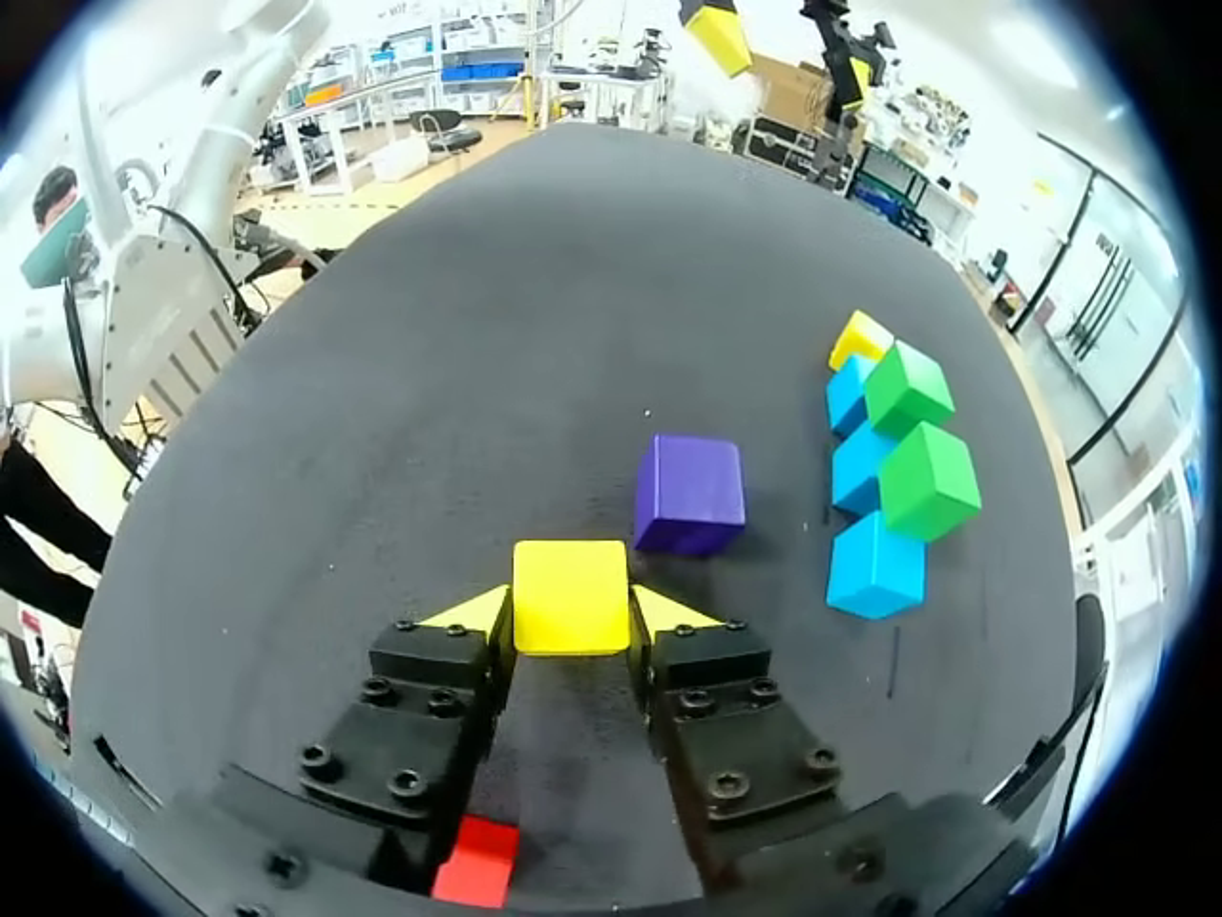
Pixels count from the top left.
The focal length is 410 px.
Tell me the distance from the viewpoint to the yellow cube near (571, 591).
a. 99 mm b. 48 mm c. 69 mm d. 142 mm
a
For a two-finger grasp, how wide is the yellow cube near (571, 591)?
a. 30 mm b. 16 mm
a
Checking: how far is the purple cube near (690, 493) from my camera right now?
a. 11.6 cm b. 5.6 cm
a
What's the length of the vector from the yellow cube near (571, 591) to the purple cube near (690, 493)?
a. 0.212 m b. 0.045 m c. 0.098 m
b
